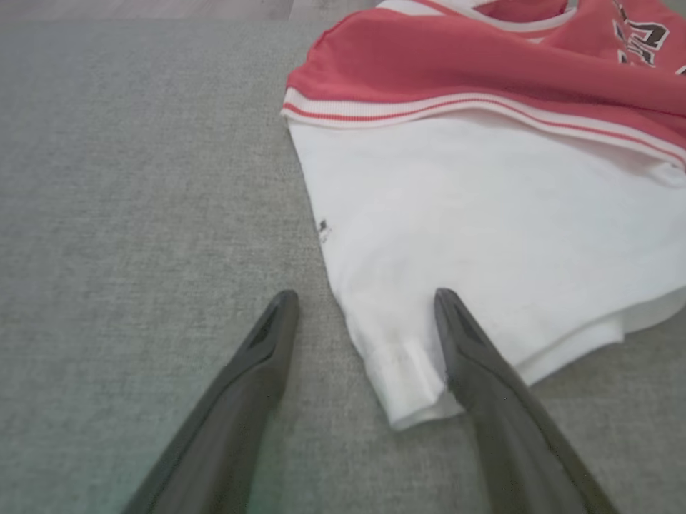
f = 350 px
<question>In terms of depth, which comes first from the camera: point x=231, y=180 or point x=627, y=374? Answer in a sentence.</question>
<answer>Point x=627, y=374 is closest.</answer>
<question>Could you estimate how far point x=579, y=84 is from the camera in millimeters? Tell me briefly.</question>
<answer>Approximately 133 mm.</answer>
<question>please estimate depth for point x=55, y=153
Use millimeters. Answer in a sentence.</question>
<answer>The depth is 133 mm.</answer>
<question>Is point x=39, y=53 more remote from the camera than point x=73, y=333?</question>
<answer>Yes</answer>
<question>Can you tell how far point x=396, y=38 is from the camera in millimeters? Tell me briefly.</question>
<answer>Roughly 145 mm.</answer>
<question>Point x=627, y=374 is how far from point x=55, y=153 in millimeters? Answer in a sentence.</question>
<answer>They're about 201 mm apart.</answer>
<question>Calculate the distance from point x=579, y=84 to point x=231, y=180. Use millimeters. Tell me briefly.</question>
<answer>139 mm or so.</answer>
